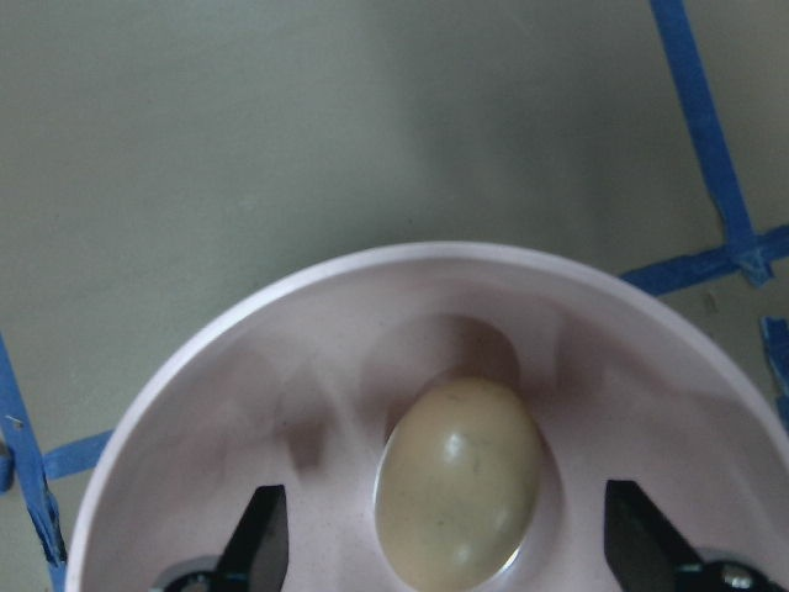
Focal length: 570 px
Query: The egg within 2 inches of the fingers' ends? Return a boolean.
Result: True
